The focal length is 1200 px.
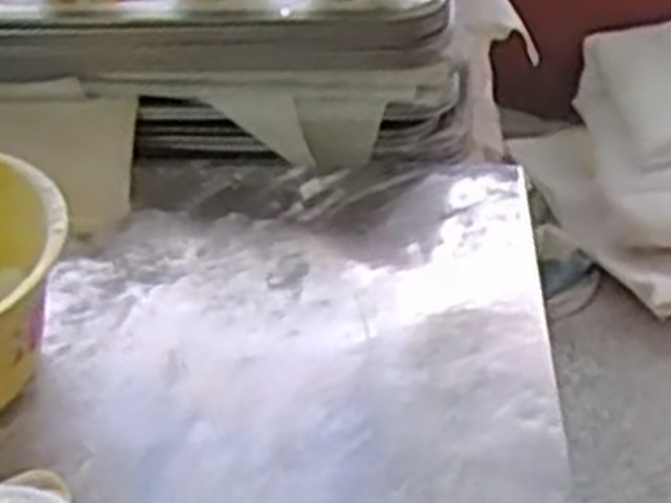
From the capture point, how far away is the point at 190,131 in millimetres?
910

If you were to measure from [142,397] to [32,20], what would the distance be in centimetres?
35.1

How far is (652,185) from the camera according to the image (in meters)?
1.941

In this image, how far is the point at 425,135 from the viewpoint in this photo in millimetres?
898

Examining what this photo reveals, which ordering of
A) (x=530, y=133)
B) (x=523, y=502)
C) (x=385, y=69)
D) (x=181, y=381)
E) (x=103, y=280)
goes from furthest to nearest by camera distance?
(x=530, y=133) > (x=385, y=69) > (x=103, y=280) > (x=181, y=381) > (x=523, y=502)

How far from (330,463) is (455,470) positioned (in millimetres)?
66

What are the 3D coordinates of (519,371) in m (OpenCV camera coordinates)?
(0.105, 0.068, 0.686)

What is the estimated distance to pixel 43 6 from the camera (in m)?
0.907

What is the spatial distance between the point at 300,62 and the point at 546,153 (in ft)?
4.110

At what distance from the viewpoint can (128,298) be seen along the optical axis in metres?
0.756

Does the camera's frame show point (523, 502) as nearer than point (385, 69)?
Yes

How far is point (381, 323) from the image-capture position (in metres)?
0.728

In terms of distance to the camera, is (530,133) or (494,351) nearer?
(494,351)

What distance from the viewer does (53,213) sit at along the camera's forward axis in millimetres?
662

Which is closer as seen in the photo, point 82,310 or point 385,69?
point 82,310

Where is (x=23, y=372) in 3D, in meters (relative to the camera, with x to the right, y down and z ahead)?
(-0.172, 0.067, 0.663)

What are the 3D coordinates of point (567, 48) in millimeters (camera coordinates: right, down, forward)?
(418, -366, 2178)

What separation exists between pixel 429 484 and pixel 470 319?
13.1 centimetres

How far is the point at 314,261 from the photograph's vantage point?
2.576 feet

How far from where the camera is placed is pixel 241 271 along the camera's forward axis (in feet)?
2.554

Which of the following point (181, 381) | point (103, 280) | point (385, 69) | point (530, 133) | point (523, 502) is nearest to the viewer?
point (523, 502)

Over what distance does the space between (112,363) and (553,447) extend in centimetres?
25.9

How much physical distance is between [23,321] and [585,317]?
1367mm
